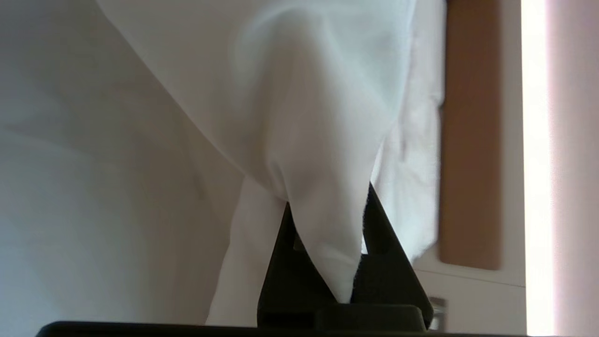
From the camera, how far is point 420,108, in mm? Point 420,108 sits about 1122 millimetres away.
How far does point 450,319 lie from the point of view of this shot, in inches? The depth is 49.8 inches.
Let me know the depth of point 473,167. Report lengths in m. I'd say 1.335 metres.
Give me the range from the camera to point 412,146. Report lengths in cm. 100.4 centimetres or so.
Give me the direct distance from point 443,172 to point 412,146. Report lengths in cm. Estimated: 48.8 centimetres.
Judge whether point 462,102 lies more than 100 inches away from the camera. Nope
